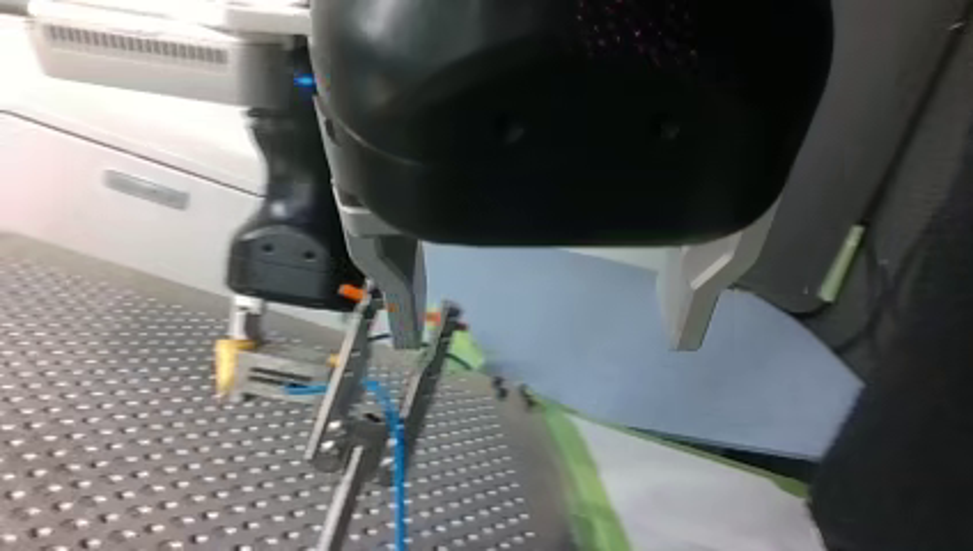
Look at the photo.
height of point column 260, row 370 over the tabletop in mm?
Its height is 93 millimetres.
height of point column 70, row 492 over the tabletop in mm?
Its height is 0 millimetres.
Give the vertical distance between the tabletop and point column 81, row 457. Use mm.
Its height is 0 millimetres.
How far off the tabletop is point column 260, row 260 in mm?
Its height is 132 millimetres.
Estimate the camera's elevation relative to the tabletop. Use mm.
It's 211 millimetres up.
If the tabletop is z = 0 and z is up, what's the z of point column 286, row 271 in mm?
It's 131 millimetres up.
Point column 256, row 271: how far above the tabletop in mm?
Its height is 127 millimetres.
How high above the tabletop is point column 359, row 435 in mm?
Its height is 115 millimetres.
